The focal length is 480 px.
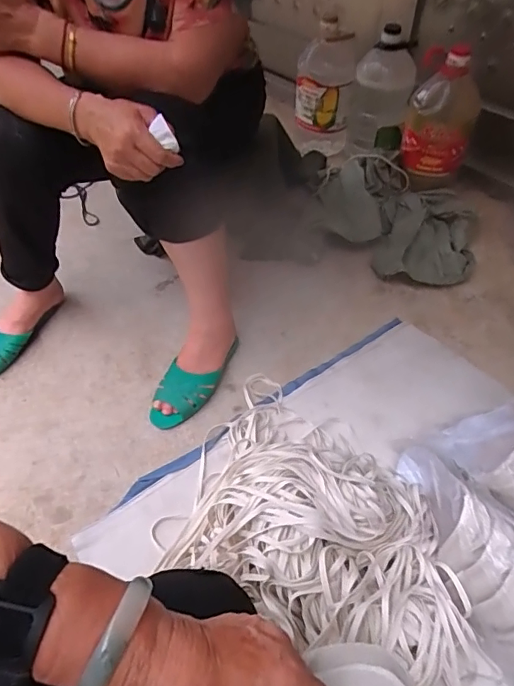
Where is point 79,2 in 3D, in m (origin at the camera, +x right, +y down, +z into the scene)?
(-0.247, -0.474, 0.670)

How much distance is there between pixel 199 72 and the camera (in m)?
0.686

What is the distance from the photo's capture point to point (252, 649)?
0.261 meters

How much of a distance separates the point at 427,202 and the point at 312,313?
47.2 cm

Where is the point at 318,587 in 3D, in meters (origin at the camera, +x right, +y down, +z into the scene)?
(0.074, 0.293, 0.577)

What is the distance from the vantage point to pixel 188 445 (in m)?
0.858

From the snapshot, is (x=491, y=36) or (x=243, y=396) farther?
(x=491, y=36)

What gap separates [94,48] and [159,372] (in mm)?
548

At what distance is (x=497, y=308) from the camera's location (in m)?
1.034

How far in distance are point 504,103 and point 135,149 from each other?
107.2 centimetres

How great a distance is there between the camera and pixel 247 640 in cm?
26.6

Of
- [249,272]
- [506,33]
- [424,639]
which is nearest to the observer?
[424,639]

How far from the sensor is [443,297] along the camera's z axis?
3.428 feet

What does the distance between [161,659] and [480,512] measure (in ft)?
1.589

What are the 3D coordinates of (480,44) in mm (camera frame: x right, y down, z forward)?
(563, -752, 1214)

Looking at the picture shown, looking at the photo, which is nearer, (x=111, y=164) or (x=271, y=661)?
(x=271, y=661)

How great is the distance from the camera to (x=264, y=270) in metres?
1.056

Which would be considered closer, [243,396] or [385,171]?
[243,396]

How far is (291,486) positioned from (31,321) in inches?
25.56

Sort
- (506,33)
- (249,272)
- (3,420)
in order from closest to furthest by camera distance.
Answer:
(3,420) → (249,272) → (506,33)

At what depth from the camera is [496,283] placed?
1080mm

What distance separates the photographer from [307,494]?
2.153 ft

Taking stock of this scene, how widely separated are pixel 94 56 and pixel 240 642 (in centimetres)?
71.3
